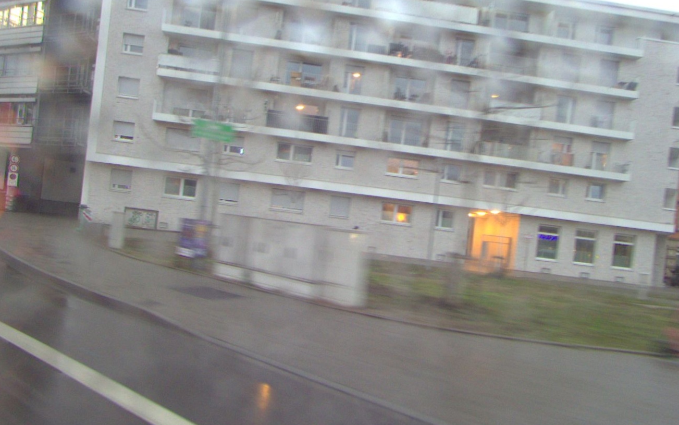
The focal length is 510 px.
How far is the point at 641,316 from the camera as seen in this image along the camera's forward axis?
13.9 m

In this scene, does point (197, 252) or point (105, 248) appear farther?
point (105, 248)

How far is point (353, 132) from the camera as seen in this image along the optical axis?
34.2 m

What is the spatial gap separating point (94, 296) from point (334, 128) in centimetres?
2717

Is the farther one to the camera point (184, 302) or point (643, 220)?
point (643, 220)

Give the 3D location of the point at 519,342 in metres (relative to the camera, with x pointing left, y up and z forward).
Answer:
(-2.76, -1.91, 7.75)

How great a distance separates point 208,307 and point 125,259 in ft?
20.2

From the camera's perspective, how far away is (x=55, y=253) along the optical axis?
13384 millimetres

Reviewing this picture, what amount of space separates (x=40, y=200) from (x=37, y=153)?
21.2 ft

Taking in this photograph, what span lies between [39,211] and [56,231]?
23203mm

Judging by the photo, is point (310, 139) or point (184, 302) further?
point (310, 139)

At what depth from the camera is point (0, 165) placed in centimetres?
4016

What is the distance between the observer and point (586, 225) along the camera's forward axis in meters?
35.9

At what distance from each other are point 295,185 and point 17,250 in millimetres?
21622

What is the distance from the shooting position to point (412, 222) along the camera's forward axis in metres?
35.3

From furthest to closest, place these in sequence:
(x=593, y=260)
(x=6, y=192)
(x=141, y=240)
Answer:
(x=6, y=192)
(x=593, y=260)
(x=141, y=240)

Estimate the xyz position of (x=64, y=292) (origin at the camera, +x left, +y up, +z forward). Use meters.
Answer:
(4.68, -1.31, 8.77)

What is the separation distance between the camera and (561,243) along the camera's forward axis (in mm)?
35745

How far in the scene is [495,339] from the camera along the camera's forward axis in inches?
307

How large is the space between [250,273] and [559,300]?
10.2m

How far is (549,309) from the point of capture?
42.2ft

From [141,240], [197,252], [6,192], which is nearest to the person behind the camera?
[197,252]

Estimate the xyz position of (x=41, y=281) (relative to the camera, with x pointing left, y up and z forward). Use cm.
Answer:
(563, -126, 976)
